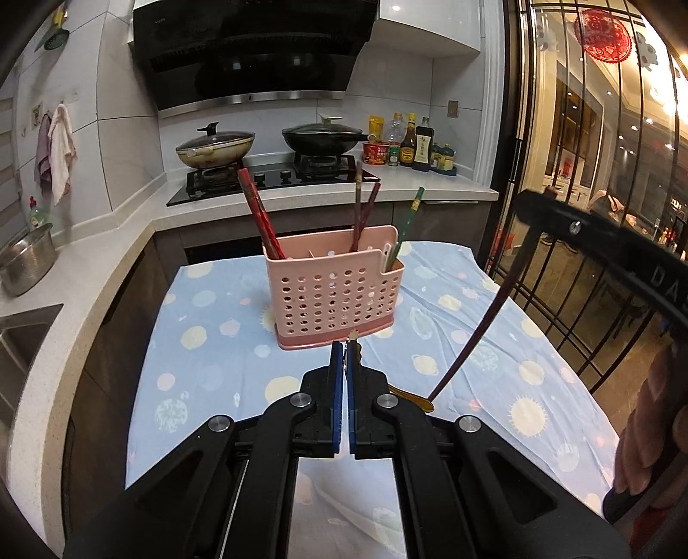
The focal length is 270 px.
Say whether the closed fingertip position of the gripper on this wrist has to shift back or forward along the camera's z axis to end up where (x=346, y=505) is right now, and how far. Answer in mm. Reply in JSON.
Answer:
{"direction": "forward", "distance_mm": 62}

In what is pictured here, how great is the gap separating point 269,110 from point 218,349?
1142mm

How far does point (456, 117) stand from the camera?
3.508 feet

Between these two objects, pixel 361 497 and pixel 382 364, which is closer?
pixel 361 497

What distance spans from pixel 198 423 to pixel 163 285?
0.639 metres

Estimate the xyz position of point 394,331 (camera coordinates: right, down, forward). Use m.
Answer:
(0.079, 0.081, 0.403)

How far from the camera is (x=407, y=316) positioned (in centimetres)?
43.0

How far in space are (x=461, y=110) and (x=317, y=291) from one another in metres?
1.260

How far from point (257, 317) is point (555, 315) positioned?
1125mm

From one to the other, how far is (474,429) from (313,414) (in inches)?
1.97

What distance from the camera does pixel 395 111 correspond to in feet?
3.972

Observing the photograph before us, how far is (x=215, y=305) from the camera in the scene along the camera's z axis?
0.425 meters

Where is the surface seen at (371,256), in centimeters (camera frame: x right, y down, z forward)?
(3.2, -2.7, 31.7)

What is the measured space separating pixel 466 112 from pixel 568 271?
2.348 metres

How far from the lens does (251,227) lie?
764 mm

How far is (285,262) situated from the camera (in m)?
0.285

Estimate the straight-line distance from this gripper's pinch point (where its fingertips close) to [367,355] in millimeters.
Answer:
246

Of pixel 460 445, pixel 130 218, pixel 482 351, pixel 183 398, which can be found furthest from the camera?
pixel 130 218

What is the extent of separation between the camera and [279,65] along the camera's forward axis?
0.820 m

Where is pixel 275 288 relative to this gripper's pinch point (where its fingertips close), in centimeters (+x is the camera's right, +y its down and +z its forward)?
(-8.1, -2.3, 17.7)

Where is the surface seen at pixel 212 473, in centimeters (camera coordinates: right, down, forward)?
(-3.3, 4.8, 4.6)

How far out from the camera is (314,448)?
0.066 meters

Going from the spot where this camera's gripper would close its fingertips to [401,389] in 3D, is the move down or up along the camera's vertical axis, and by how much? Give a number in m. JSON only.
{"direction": "down", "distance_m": 0.106}

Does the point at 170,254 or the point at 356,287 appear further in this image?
the point at 170,254

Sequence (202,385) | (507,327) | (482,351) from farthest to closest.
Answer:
(507,327) → (482,351) → (202,385)

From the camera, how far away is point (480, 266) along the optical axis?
1.215 m
